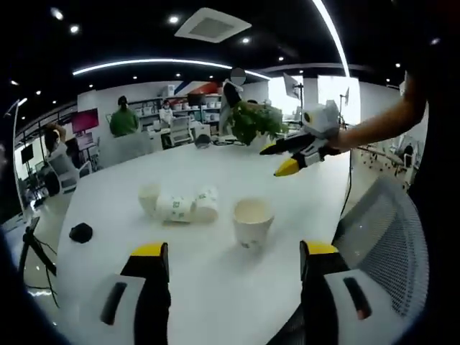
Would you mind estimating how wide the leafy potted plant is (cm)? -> about 29.6 cm
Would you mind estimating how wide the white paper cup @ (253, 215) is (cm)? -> about 5.8 cm
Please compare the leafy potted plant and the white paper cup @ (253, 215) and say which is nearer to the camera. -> the white paper cup
